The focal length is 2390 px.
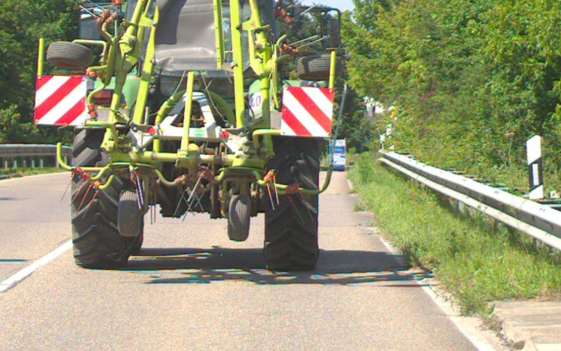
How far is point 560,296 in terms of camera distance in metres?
17.8

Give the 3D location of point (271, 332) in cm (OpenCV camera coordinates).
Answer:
(-6, 107, 1637)

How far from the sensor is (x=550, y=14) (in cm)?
3346

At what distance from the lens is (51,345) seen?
1532 centimetres

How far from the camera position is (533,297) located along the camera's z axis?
58.8ft

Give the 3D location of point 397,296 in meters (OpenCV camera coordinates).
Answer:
(0.95, 0.98, 19.44)

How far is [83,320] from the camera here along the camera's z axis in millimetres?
17003

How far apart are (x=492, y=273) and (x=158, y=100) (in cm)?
317

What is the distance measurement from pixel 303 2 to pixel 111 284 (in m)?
2.92

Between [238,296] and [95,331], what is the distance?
311cm

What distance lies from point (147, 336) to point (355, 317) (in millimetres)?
2199

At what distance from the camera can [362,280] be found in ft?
69.5

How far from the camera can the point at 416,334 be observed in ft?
53.4

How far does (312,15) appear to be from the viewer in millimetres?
23598

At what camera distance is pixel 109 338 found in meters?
15.8

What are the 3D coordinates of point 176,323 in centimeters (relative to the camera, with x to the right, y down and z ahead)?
(-73, 104, 1690)

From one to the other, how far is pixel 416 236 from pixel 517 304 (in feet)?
32.6

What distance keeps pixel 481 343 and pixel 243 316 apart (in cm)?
241
